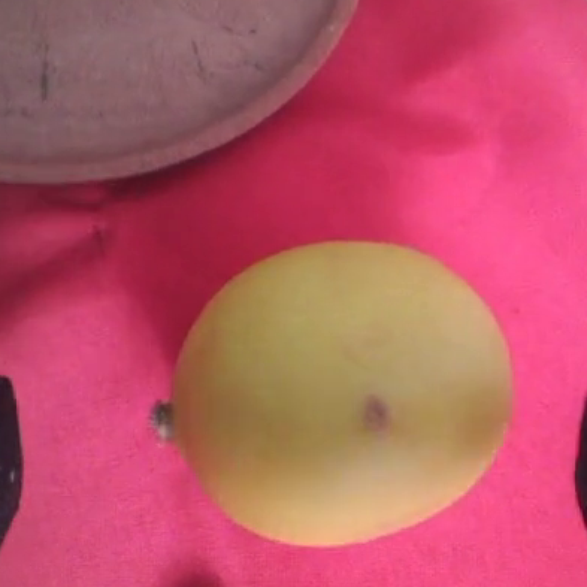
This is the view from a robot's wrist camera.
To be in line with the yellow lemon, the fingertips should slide 0.008 m to the right.
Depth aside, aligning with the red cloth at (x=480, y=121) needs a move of 0.047 m to the right and 0.032 m up.
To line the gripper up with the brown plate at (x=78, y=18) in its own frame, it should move 0.050 m to the left and 0.057 m up.
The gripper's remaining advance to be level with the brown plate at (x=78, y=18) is 0.078 m.
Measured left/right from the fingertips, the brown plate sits 0.050 m to the left.
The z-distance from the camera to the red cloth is 0.183 m.
